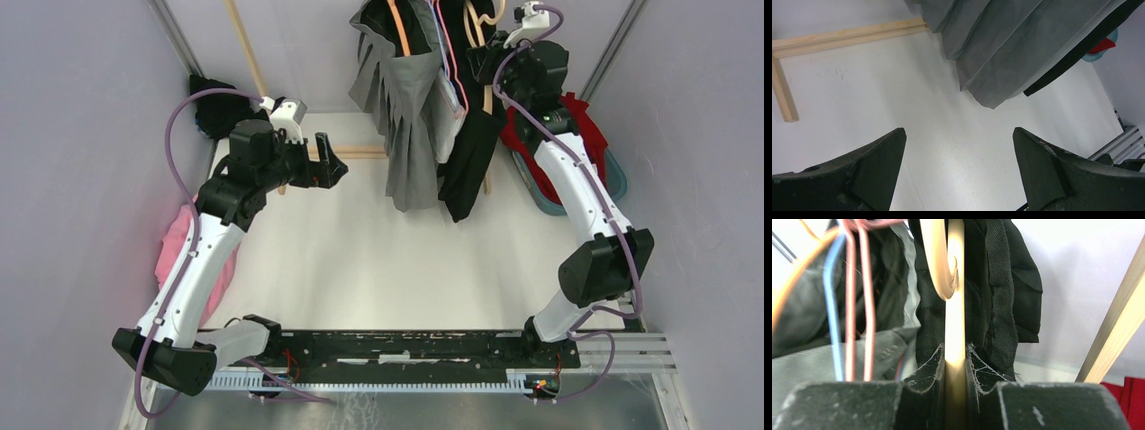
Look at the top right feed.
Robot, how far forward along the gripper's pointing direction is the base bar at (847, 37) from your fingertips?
Roughly 0.29 m.

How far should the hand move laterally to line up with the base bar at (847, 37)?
0.24 m left, approximately.

